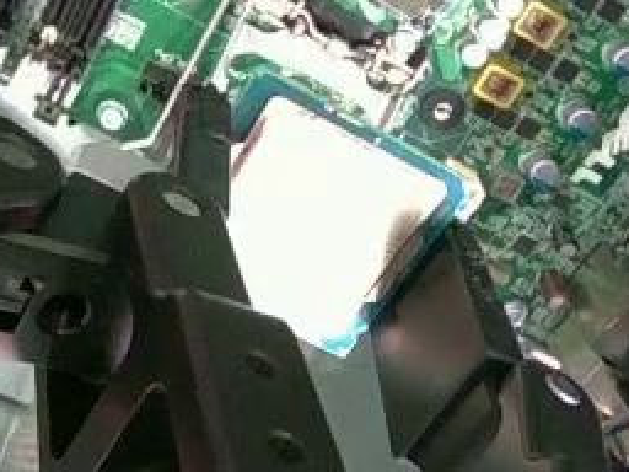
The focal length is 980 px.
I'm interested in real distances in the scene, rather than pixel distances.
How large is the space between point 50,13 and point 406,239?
13.0cm

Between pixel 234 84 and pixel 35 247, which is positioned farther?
pixel 234 84

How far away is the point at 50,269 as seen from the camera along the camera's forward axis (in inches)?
4.10

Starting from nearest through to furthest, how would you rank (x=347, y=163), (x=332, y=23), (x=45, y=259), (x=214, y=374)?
(x=214, y=374)
(x=45, y=259)
(x=347, y=163)
(x=332, y=23)

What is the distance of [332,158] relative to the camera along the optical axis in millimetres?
144

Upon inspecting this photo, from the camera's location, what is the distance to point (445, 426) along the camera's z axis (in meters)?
0.13

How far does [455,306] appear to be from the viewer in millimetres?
140

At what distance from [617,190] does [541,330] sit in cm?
5.0

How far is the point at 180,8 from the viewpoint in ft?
0.81

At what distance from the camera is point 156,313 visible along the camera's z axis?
9.2cm

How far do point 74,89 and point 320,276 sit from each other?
0.13 m

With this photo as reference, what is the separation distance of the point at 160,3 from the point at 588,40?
0.359 feet

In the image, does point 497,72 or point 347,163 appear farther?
point 497,72

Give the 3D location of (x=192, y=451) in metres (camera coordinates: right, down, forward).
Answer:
(-0.010, 0.017, 0.078)

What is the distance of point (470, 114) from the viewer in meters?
0.26

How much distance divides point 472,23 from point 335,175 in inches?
4.71

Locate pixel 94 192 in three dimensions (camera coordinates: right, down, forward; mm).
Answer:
(-26, -5, 116)

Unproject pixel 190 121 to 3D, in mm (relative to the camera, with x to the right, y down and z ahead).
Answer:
(-18, -16, 138)

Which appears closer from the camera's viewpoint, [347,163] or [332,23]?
[347,163]

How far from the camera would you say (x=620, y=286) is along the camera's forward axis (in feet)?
0.96

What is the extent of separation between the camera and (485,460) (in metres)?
0.12

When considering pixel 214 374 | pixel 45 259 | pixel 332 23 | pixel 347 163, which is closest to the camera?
pixel 214 374

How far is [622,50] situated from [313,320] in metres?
0.14
